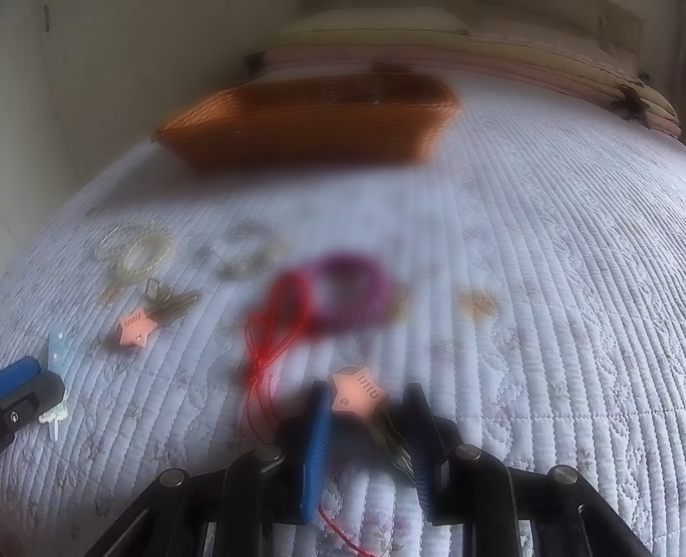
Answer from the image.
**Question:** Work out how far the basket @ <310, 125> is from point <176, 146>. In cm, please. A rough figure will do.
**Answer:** Approx. 13 centimeters

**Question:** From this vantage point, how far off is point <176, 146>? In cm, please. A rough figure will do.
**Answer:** Approx. 26 centimeters

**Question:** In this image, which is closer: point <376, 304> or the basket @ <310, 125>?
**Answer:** Point <376, 304>

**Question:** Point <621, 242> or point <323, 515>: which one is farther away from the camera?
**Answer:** Point <621, 242>

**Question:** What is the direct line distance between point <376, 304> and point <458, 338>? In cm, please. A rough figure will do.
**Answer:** Approx. 4 centimeters

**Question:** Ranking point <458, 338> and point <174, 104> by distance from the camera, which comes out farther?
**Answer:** Point <174, 104>

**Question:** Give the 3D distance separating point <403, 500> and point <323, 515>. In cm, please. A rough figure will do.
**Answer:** Approx. 3 centimeters

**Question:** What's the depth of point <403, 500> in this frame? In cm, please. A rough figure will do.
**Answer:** Approx. 9 centimeters

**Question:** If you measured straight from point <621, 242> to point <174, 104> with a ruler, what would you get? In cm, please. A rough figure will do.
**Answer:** Approx. 175 centimeters

